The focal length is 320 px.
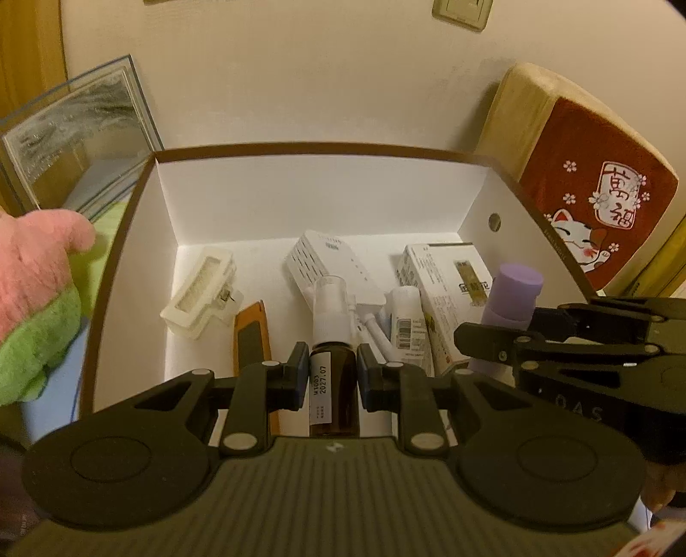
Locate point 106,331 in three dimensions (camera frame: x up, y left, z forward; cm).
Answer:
(-3.2, 12.2, 13.7)

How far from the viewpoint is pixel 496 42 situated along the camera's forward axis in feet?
1.100

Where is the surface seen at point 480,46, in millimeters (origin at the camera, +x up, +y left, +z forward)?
(329, -212, 344)

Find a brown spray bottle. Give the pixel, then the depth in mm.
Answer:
(332, 385), 126 mm

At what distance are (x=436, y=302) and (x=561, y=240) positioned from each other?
12.9 cm

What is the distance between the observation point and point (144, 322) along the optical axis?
0.650 feet

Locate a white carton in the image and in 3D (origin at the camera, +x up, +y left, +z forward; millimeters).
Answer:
(446, 291), at (-17, -100, 275)

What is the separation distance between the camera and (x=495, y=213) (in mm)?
310

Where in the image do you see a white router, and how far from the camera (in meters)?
[326, 262], 0.258 meters

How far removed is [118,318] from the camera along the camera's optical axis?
0.155 m

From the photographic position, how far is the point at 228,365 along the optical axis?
23.9 cm

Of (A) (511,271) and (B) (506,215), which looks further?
(B) (506,215)

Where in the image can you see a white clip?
(201, 291)

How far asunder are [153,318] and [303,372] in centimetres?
15.9

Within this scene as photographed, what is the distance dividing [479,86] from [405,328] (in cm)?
39.8

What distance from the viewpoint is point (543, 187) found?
281 mm

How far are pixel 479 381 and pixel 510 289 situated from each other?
0.080 meters

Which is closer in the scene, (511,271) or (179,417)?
(179,417)

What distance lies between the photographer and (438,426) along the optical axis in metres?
0.064

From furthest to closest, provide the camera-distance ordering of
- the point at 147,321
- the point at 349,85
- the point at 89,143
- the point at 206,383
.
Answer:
the point at 349,85, the point at 89,143, the point at 147,321, the point at 206,383

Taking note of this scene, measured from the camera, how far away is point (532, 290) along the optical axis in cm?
13.9
